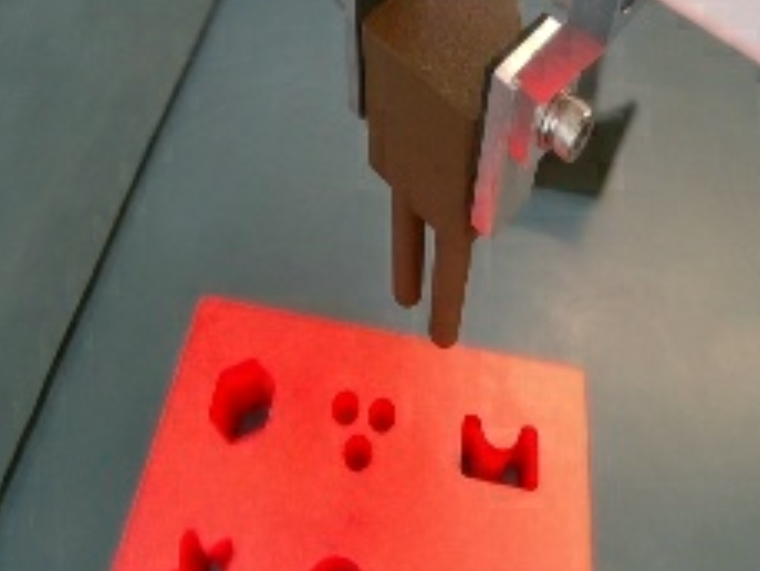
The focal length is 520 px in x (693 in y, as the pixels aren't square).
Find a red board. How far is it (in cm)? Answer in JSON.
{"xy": [453, 486], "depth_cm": 26.9}
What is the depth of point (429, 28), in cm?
13.1
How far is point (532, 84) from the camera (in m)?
0.104
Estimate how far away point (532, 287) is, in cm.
38.1
